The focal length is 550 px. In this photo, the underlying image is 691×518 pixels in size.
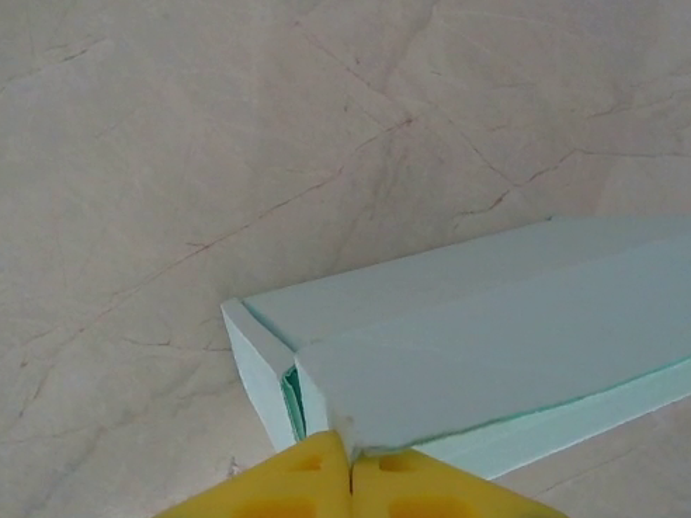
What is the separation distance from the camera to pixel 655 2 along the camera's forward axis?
0.255 m

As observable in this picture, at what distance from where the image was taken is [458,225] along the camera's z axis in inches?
9.40

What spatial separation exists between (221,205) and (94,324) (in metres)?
0.064

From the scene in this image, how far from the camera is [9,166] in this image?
0.188 m

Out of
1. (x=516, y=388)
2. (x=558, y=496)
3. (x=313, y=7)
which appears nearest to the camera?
(x=516, y=388)

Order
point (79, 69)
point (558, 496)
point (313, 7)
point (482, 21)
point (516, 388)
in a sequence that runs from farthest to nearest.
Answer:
point (558, 496), point (482, 21), point (313, 7), point (79, 69), point (516, 388)

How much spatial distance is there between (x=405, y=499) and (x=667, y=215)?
256 mm

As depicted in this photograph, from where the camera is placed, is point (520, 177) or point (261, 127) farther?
point (520, 177)

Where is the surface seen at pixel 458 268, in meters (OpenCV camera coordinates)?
(0.041, 0.004, 0.201)

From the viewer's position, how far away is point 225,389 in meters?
0.217

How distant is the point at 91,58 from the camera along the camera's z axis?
0.192m

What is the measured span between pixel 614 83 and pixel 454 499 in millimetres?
242

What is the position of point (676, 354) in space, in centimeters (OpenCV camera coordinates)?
(6.3, 1.8, 10.4)

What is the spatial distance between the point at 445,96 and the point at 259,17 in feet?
0.268

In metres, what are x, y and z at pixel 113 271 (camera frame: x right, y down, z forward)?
(-0.085, 0.005, 0.201)

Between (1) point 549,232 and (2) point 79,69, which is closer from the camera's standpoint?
(2) point 79,69

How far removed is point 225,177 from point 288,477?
0.500 ft

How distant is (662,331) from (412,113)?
0.144 metres

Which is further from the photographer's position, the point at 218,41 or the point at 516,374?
the point at 218,41

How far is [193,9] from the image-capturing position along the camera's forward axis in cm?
19.9

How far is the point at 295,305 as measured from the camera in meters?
0.192

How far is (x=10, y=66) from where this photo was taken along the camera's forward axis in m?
0.185

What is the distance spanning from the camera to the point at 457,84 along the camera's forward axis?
231 mm
